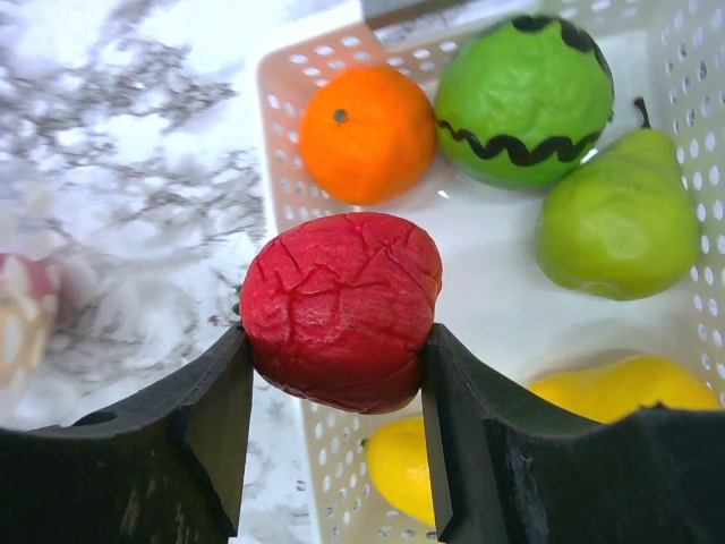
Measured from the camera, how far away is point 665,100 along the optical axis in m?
0.224

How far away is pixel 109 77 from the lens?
0.360m

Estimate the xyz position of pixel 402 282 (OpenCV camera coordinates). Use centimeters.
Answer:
(1.0, 0.2, 12.4)

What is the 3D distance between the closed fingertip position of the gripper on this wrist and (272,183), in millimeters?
110

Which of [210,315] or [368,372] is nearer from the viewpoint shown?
[368,372]

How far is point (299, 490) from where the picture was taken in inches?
12.93

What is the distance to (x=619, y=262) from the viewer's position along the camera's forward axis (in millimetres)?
194

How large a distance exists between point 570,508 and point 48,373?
484 mm

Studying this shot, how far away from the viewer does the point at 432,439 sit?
0.369 ft

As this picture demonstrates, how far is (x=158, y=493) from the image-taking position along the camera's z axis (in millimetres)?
63

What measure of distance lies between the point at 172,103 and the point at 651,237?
33.4cm

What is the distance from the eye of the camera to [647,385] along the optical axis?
199mm

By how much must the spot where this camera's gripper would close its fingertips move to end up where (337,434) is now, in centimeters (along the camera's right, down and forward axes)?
(-1.1, 7.2, 10.5)

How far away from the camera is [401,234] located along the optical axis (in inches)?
5.27

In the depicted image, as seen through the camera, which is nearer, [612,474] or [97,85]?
[612,474]

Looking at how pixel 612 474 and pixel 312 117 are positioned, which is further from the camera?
pixel 312 117

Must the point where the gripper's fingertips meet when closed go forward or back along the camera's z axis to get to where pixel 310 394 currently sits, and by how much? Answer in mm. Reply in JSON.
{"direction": "back", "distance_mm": 22}

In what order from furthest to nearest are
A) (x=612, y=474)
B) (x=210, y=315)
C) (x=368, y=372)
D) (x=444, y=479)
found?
(x=210, y=315) → (x=368, y=372) → (x=444, y=479) → (x=612, y=474)

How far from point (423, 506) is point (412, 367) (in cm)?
15.5

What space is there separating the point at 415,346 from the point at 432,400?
0.65 inches

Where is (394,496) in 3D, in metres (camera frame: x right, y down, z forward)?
(0.016, 0.126, 0.250)

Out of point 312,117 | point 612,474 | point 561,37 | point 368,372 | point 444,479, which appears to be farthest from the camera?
point 312,117

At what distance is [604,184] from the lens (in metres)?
0.196

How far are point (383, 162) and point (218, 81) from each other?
0.597 feet

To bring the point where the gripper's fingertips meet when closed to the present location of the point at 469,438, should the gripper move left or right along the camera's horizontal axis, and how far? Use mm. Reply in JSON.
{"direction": "right", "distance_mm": 23}

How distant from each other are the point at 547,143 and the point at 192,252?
0.266 meters

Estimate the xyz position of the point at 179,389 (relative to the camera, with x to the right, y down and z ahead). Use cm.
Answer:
(-3.7, 2.3, 8.8)
